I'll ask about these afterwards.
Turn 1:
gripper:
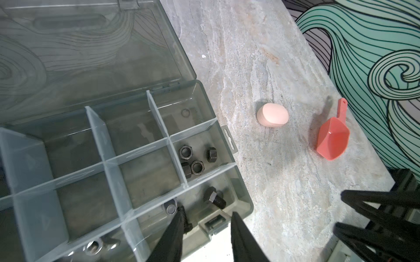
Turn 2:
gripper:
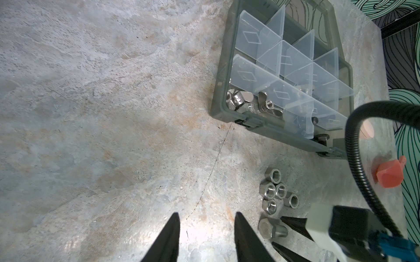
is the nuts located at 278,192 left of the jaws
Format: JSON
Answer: {"estimate": false}
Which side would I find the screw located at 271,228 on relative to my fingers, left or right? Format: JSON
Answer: {"estimate": "right"}
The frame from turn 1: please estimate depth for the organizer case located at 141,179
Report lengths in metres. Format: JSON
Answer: {"estimate_m": 0.214}
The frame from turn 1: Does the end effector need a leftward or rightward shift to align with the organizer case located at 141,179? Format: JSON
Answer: {"estimate": "left"}
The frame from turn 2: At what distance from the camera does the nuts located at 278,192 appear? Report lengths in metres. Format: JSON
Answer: {"estimate_m": 0.251}
